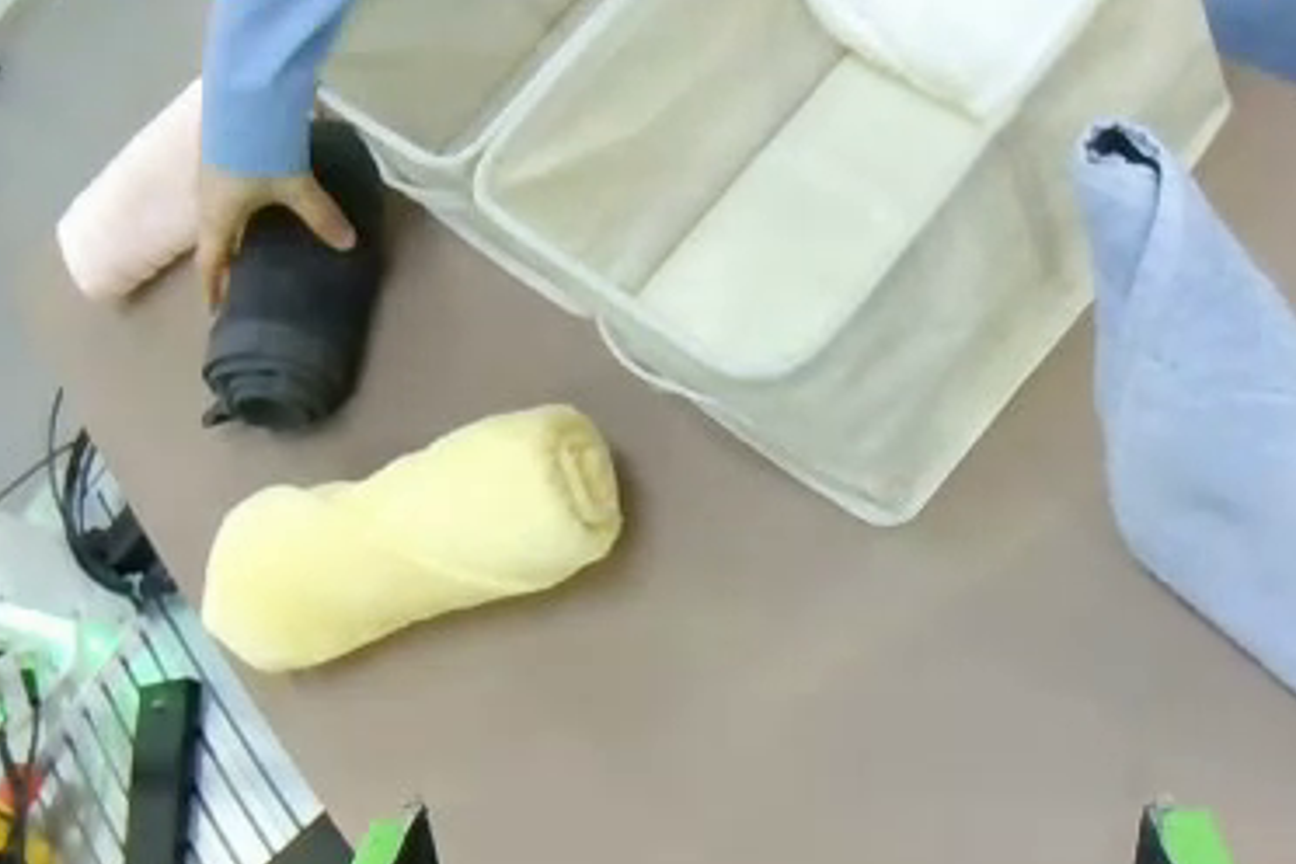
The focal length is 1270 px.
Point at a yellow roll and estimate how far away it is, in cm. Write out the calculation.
Location: (409, 534)
Endpoints: (383, 464), (433, 616)
Apparent size = sqrt((433 - 383)^2 + (616 - 464)^2) = 160 px
Actual size ≈ 8.0 cm
Depth = focal length * actual size / apparent size = 1270 * 8.0 / 160 = 63.5 cm
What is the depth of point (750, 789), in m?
0.543
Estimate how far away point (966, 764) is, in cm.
51.0
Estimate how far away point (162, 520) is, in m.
0.774
